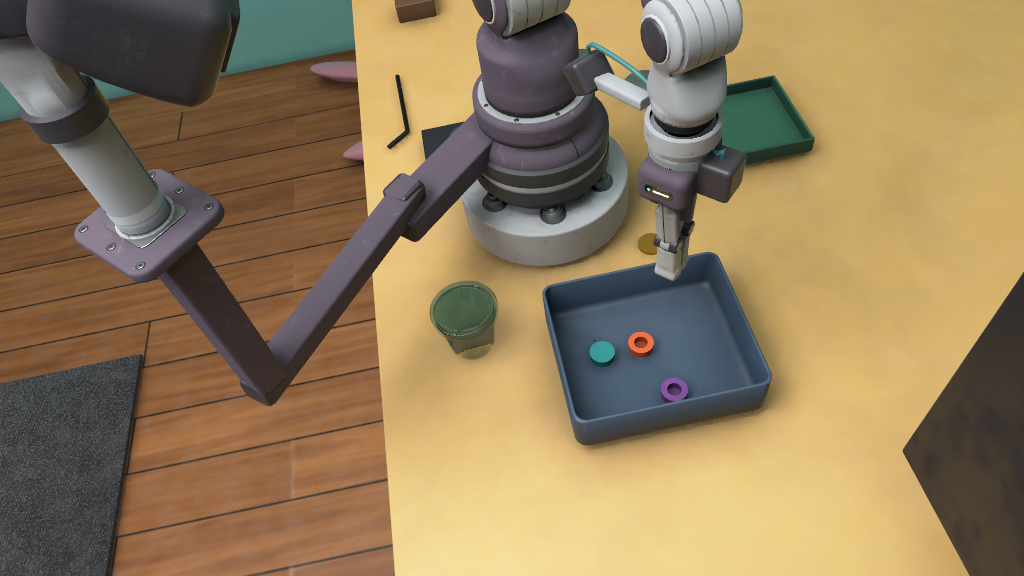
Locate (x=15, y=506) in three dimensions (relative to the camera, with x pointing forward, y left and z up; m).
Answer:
(1.612, 1.062, -0.467)

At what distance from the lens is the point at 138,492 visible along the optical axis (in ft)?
5.31

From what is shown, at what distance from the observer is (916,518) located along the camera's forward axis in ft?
1.84

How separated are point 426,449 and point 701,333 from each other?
261 millimetres

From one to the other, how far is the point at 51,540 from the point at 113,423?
10.55 inches

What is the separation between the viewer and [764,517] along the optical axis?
0.57 meters

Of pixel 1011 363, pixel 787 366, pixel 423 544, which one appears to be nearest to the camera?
pixel 1011 363

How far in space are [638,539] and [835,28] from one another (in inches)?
26.81

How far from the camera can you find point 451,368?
68.7 cm

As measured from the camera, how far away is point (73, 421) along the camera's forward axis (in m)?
1.73

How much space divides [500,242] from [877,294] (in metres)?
0.35

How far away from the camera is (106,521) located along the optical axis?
1567 mm

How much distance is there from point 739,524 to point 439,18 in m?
0.76

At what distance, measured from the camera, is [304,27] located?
7.962ft

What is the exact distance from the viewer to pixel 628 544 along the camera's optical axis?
1.882 ft

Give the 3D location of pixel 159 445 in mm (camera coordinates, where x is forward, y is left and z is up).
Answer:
(1683, 787, -352)

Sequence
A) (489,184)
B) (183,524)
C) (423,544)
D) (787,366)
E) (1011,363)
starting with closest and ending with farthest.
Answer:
(1011,363) → (423,544) → (787,366) → (489,184) → (183,524)

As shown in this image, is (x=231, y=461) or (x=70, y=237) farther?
(x=70, y=237)

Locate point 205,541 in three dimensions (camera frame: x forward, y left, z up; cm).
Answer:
(153.4, 62.4, -51.6)

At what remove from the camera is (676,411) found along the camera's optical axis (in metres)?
0.59

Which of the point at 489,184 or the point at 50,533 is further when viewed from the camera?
the point at 50,533

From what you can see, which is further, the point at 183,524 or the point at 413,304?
the point at 183,524

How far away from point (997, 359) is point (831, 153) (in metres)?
0.53
